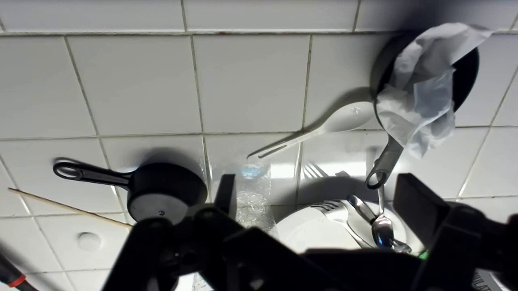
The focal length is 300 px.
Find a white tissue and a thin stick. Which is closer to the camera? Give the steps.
White tissue: at (414, 107), depth ~ 24.0 cm
Thin stick: at (15, 191), depth ~ 35.2 cm
Depths: 24.0 < 35.2
Closer: white tissue
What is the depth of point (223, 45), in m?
0.278
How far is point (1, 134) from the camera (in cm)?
31.2
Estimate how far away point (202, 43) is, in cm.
27.6
